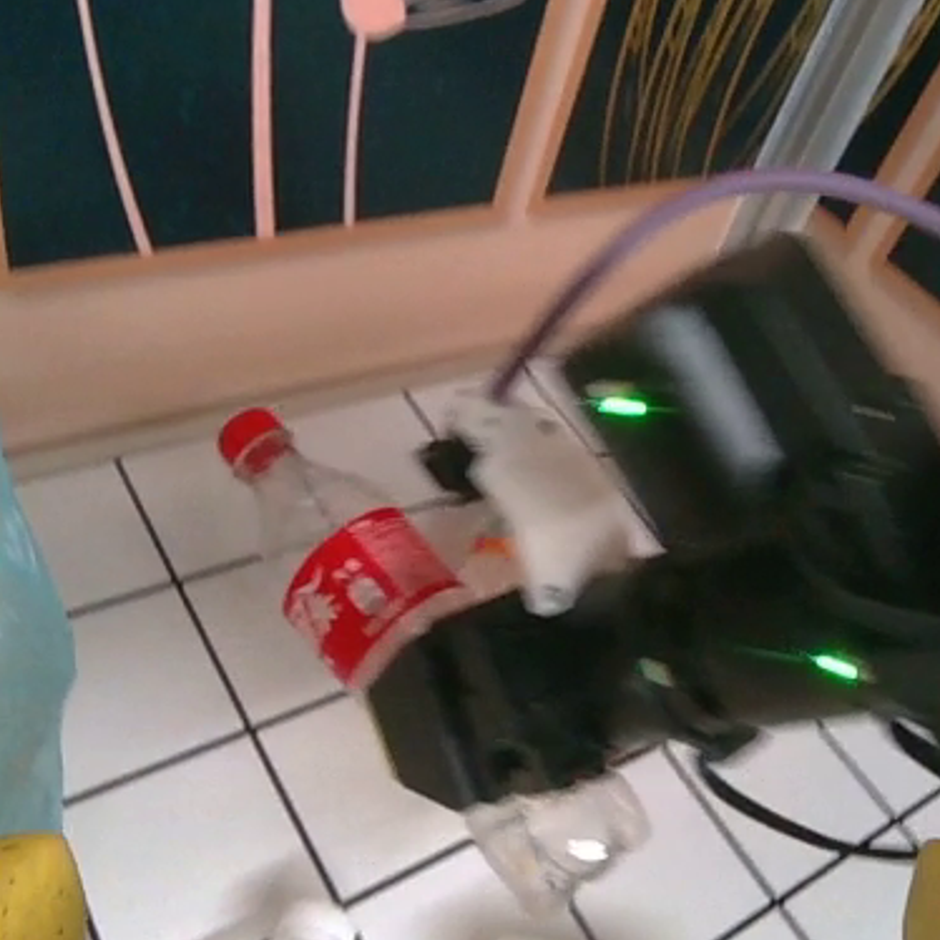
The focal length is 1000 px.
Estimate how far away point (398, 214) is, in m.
0.629
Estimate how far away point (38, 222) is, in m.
0.504
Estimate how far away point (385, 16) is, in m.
0.522
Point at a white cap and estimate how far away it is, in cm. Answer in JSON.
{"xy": [315, 921], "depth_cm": 40.3}
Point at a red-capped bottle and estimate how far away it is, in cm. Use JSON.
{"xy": [370, 581], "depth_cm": 37.7}
